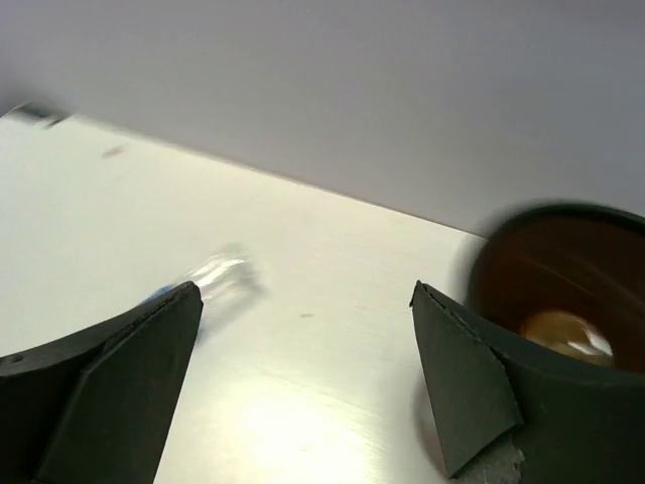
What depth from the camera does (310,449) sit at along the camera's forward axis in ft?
1.35

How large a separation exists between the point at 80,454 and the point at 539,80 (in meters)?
0.47

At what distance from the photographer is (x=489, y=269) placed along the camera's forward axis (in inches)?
10.93

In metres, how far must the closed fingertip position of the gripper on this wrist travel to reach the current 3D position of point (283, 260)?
0.41

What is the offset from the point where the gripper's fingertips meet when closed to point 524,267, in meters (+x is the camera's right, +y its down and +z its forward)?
(0.165, -0.001, 0.159)

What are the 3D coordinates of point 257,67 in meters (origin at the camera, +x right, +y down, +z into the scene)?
(-0.086, -0.239, 0.519)

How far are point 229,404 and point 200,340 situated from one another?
9.0 centimetres

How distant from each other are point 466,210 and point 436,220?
50 millimetres

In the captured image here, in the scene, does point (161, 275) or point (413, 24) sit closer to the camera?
point (413, 24)

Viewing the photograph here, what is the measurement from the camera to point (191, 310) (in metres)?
0.14

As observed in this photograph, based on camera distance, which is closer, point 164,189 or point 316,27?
point 316,27

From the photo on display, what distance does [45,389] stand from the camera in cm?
6.8

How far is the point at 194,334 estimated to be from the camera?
0.469ft

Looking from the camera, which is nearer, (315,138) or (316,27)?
(316,27)

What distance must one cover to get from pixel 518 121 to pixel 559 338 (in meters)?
0.25

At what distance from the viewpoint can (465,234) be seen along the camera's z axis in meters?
0.59

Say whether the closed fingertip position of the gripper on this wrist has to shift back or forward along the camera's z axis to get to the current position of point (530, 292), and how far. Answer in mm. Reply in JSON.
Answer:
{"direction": "forward", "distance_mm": 170}

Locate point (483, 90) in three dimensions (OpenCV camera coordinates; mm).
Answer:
(177, -174, 432)

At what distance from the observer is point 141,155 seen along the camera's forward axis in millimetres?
687

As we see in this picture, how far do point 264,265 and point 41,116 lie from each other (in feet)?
1.89

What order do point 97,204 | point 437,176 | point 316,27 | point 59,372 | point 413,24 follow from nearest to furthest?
1. point 59,372
2. point 413,24
3. point 316,27
4. point 437,176
5. point 97,204

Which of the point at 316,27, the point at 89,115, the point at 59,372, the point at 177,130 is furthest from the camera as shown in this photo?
the point at 89,115

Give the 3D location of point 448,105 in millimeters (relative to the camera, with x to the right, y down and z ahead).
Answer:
(147, -167, 459)

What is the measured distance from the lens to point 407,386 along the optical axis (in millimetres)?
452

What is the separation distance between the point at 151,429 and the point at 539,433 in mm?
97

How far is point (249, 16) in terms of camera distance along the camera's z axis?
0.47 meters

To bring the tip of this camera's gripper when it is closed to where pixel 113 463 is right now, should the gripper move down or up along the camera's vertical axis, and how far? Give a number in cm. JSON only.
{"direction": "down", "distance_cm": 3.3}
